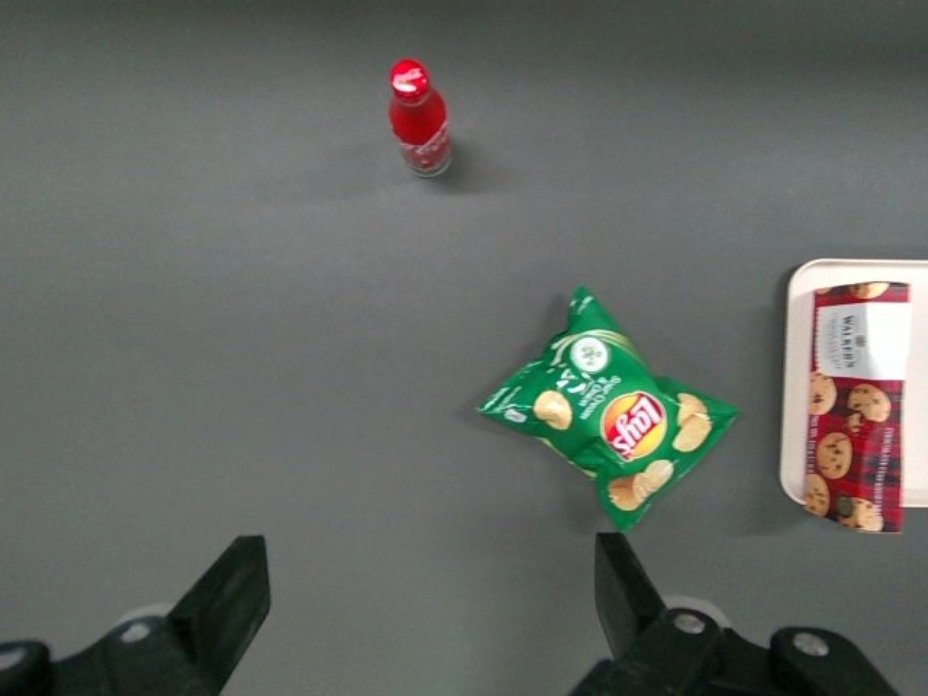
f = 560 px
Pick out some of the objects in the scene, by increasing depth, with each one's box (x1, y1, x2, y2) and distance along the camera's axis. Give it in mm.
red bottle: [389, 59, 451, 177], 445 mm
red cookie package: [805, 281, 912, 532], 533 mm
green chip bag: [478, 287, 738, 532], 533 mm

